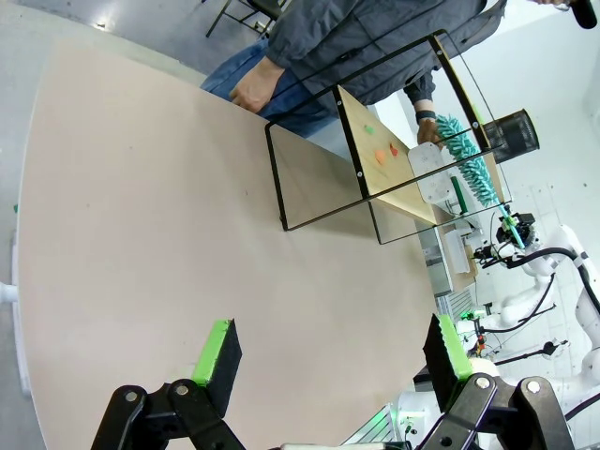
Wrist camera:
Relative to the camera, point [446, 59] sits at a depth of 40.9 cm.
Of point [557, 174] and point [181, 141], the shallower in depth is point [181, 141].
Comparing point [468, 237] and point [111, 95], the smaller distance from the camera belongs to point [111, 95].
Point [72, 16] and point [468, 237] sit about 308.9 cm from each other.
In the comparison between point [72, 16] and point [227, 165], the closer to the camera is point [227, 165].
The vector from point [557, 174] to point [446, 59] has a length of 337.5 cm.
